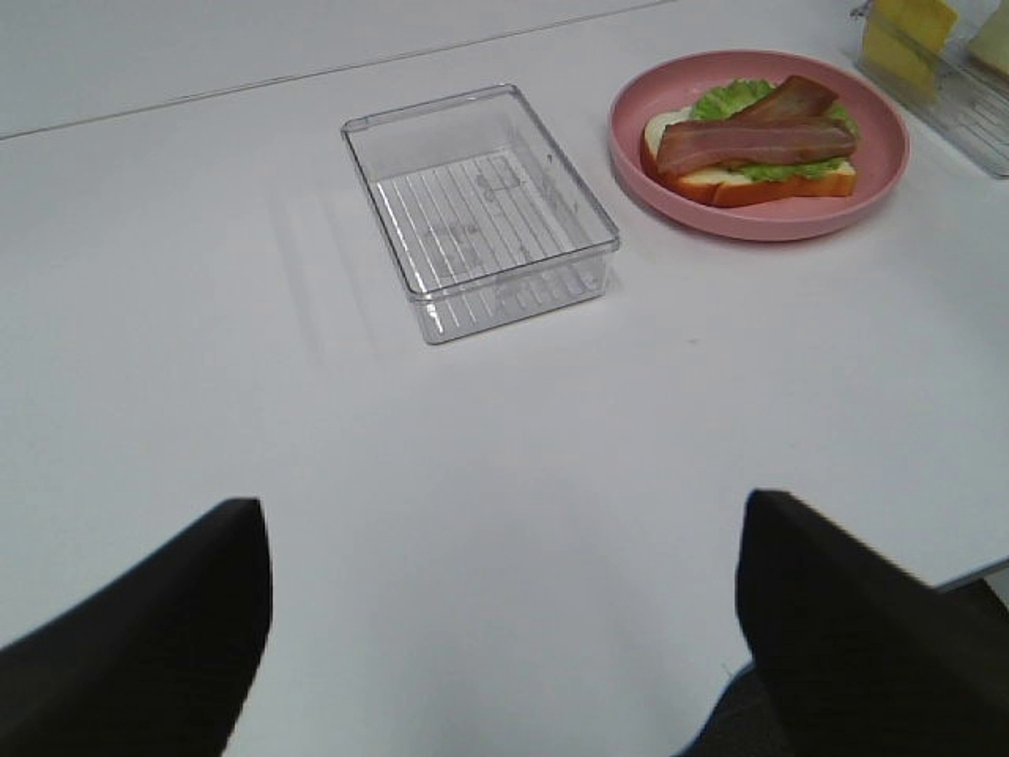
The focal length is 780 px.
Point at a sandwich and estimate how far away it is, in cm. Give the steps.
Location: (754, 142)
Edges: (640, 148), (857, 135)
Apparent span = sqrt((857 - 640)^2 + (148 - 135)^2) = 217 px
True span ≈ 14.8 cm
Depth = focal length * true span / apparent span = 780 * 14.8 / 217 = 53.2 cm
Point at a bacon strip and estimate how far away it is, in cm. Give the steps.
Location: (691, 145)
Edges: (660, 150), (846, 130)
Apparent span = sqrt((846 - 660)^2 + (150 - 130)^2) = 187 px
True span ≈ 13.1 cm
Depth = focal length * true span / apparent span = 780 * 13.1 / 187 = 54.6 cm
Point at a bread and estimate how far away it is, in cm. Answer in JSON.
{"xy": [719, 188], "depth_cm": 53.2}
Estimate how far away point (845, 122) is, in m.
0.559
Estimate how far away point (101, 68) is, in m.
0.702
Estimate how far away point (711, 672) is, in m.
0.345
